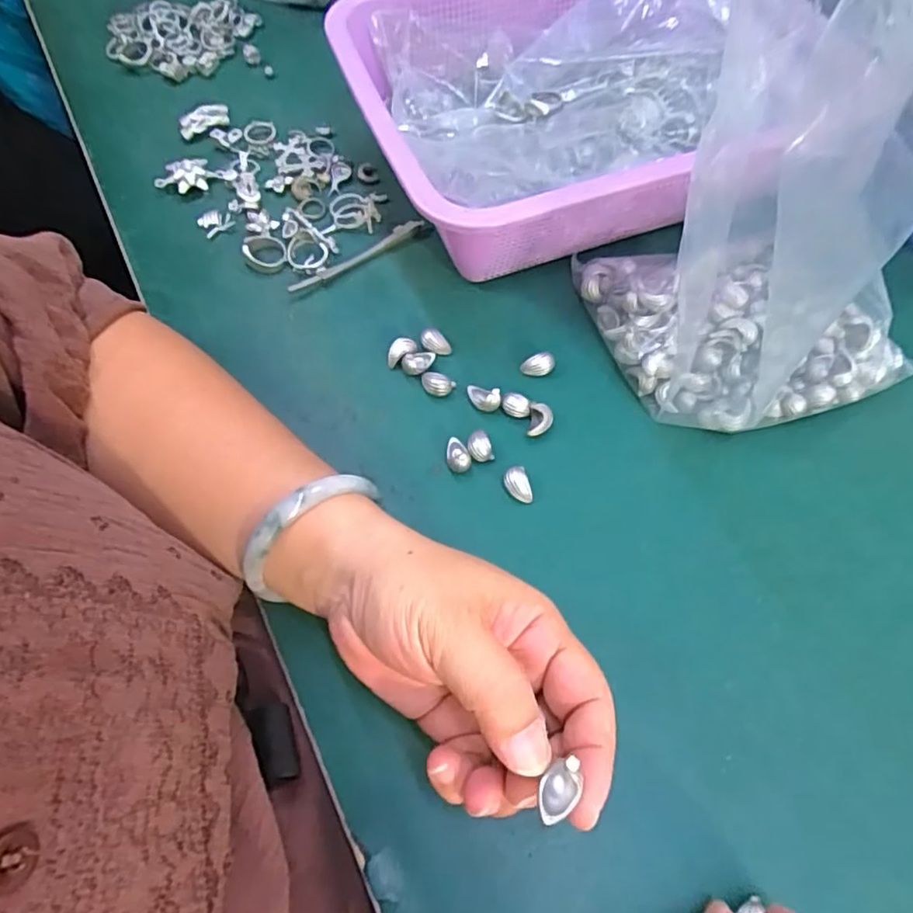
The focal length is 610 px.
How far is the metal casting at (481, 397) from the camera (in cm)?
34.2
